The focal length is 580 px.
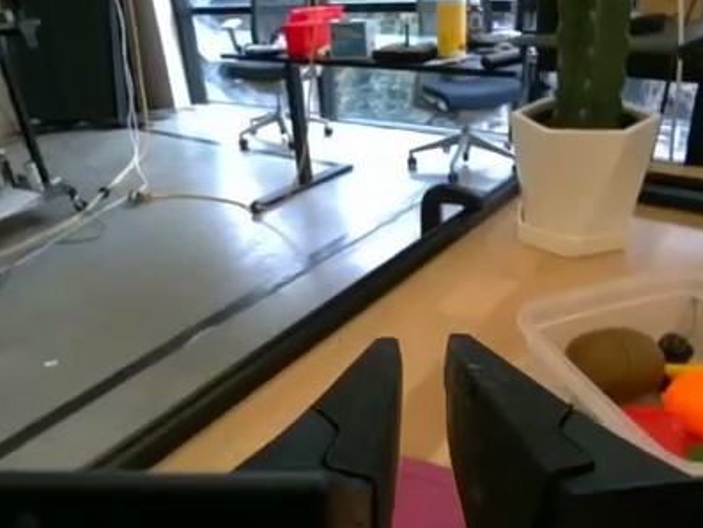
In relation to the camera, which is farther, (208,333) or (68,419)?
(208,333)

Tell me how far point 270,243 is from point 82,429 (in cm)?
113.1

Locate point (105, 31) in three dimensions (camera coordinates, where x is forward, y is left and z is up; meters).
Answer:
(3.604, 1.529, 1.450)

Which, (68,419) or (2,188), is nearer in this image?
(68,419)

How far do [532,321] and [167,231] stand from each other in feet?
8.087

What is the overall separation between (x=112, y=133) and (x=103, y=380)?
9.311 ft

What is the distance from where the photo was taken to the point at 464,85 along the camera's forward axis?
2.819 meters

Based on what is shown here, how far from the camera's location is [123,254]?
8.060 ft

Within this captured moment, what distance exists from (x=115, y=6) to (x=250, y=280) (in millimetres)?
2383

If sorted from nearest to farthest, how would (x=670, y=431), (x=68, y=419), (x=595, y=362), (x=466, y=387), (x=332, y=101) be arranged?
(x=466, y=387)
(x=670, y=431)
(x=595, y=362)
(x=68, y=419)
(x=332, y=101)

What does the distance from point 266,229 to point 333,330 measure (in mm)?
2158

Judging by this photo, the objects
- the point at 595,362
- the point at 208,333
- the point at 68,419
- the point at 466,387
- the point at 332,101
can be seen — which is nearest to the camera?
the point at 466,387

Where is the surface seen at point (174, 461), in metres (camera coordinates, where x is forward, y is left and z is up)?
(0.349, 0.107, -0.119)

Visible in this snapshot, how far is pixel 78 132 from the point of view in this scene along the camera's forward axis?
4.140 metres

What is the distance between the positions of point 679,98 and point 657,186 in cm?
31.5

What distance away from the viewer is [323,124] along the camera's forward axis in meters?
3.818

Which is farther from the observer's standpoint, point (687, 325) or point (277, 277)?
point (277, 277)

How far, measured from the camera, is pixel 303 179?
302.8 centimetres

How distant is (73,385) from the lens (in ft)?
5.564

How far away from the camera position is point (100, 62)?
3.704 meters

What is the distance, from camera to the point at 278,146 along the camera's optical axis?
364.3 centimetres

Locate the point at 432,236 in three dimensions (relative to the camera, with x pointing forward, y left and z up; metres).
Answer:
(0.605, -0.087, 0.029)

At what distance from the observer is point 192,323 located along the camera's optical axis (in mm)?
1962
